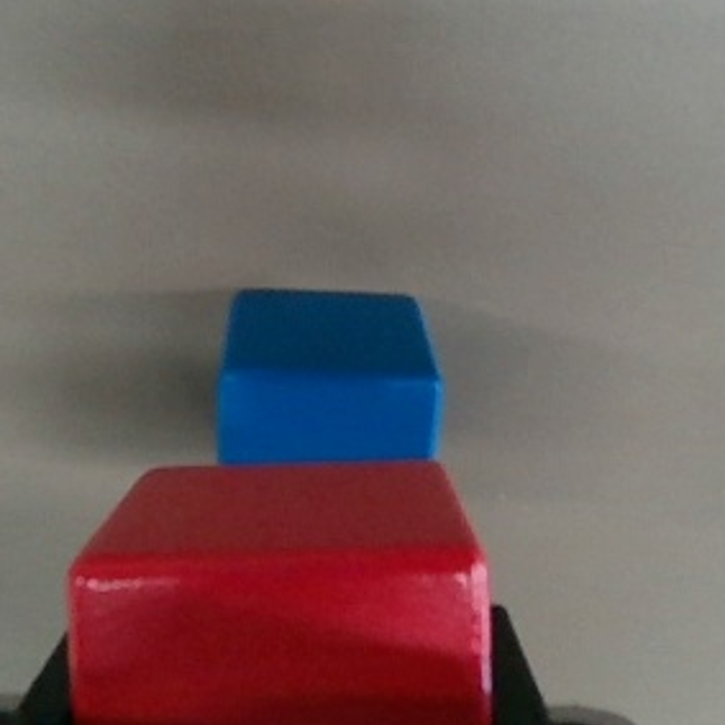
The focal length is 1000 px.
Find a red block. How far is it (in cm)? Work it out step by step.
Pixel: (280, 621)
Endpoints: (73, 681), (488, 681)
Apparent span = 488 - 73 = 415 px
Actual span ~ 5.1 cm
Distance from the camera = focal length * actual span / apparent span = 1000 * 5.1 / 415 = 12.3 cm
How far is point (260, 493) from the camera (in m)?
0.15
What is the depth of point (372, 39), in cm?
23.6
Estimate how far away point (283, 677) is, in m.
0.12
